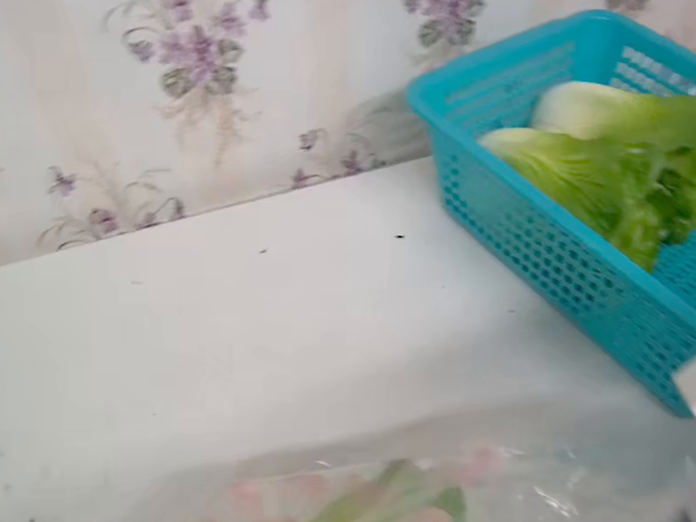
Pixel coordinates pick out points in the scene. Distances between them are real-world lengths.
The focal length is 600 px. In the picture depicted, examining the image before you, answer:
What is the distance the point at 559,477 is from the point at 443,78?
312 millimetres

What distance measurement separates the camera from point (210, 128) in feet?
1.81

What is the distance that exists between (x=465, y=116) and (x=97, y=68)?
29.4cm

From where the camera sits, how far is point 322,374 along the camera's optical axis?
439 mm

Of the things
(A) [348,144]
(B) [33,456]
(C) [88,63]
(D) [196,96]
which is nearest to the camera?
(B) [33,456]

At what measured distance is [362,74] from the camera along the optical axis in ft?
1.92

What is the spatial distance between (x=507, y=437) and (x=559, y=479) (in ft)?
0.14

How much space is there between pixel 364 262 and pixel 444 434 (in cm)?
17.0

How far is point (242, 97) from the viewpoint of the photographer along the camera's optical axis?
1.800 feet

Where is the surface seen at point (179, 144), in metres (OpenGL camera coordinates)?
(-0.142, 0.090, -0.548)

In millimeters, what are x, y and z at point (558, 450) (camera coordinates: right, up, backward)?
(146, -123, -391)

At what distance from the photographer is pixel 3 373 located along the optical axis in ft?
1.46

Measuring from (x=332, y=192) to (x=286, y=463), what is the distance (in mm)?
267

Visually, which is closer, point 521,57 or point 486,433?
point 486,433

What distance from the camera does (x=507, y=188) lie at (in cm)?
42.4

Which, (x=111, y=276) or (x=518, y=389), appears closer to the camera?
(x=518, y=389)

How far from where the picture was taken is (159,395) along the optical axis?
43.0cm

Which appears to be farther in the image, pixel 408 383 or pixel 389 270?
pixel 389 270

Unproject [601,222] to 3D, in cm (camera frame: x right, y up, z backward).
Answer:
(17.9, 2.4, -41.5)

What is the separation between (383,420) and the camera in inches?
16.16

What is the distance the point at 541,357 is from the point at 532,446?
7.6 cm

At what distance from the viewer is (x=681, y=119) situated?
0.47 m

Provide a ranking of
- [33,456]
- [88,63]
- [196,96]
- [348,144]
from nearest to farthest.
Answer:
1. [33,456]
2. [88,63]
3. [196,96]
4. [348,144]
